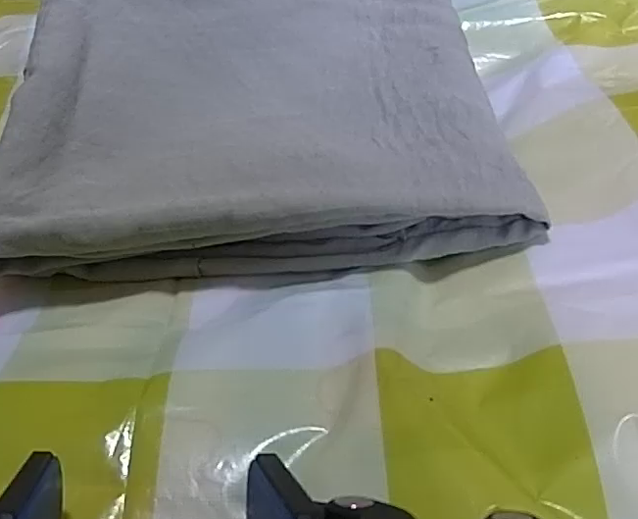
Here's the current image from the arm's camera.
How far is the spot at pixel x=471, y=332 from where the picture was taken, in cm? Number only. Answer: 20.5
Determine whether the spot at pixel x=397, y=439 is located at a distance greater than 10 cm from the camera. Answer yes or no. Answer: yes
distance from camera to the spot at pixel x=296, y=439, in cm? Number only. Answer: 17.3
From this vantage point, how far off is the spot at pixel x=360, y=278, in cm? Number only. Answer: 22.6
